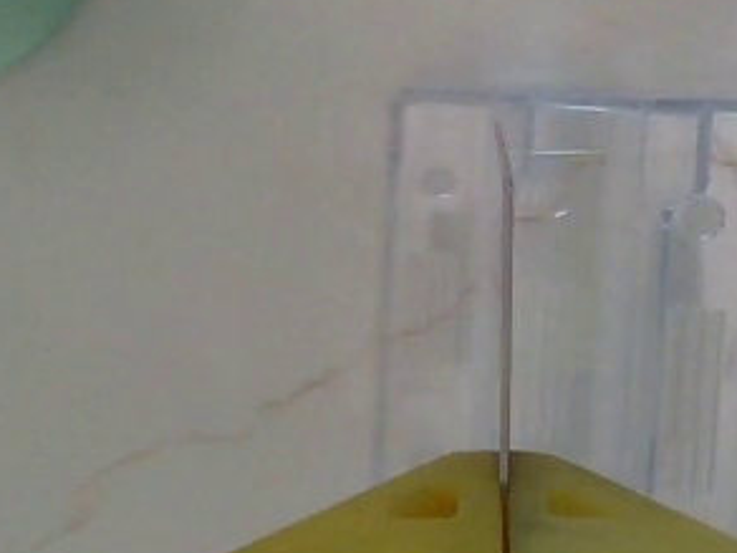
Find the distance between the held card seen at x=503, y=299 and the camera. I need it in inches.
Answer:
The depth is 8.4 inches.
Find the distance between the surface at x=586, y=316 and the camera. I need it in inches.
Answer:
About 8.3 inches from the camera.
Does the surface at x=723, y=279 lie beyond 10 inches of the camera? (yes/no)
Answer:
no
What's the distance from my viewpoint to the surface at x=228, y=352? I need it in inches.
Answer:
It's roughly 8.9 inches from the lens.
